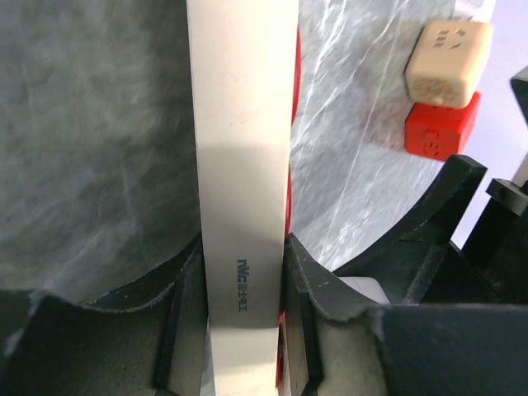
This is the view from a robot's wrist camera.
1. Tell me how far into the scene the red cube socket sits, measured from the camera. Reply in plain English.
That's 13.6 in.
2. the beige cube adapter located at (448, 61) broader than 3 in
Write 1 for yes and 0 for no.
0
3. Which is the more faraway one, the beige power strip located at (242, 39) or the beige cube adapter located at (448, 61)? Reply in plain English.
I'd go with the beige cube adapter.
